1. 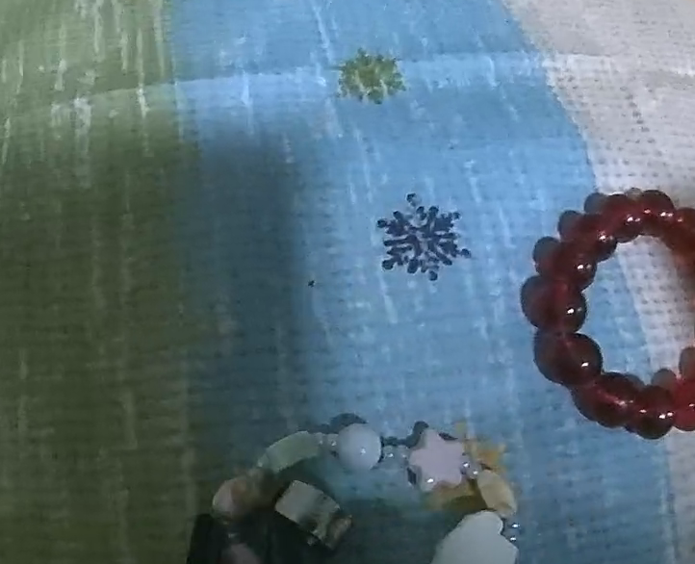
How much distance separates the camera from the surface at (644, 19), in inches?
8.1
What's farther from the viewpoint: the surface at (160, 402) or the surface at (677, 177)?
surface at (677, 177)
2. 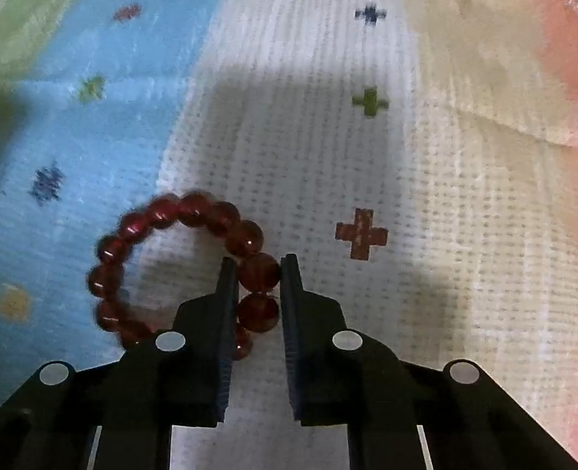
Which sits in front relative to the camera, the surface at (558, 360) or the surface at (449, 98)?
surface at (558, 360)
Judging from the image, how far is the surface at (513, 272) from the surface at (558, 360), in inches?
1.8
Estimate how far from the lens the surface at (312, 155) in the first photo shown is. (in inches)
6.1
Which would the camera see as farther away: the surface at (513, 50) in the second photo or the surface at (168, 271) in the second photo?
surface at (513, 50) in the second photo
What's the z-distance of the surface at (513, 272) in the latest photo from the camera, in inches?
5.4
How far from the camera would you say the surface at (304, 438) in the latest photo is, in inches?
4.8
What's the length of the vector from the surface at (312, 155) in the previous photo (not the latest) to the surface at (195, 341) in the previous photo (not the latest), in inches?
2.4
